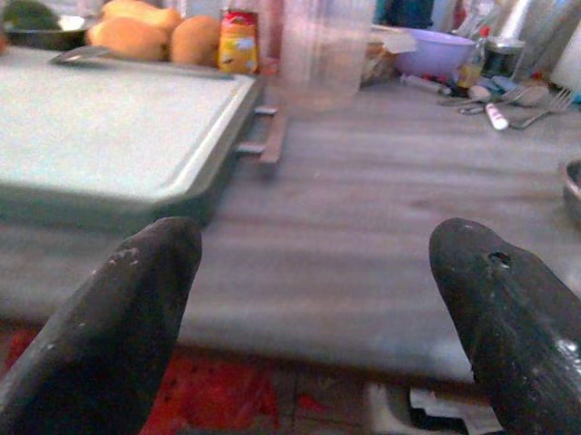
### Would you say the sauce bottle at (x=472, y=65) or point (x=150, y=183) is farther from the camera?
sauce bottle at (x=472, y=65)

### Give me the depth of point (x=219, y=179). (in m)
0.213

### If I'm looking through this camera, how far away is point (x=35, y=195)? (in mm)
172

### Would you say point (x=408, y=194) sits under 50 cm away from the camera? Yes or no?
yes

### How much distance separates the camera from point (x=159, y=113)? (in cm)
27.3

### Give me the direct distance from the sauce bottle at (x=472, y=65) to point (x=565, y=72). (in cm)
20.4

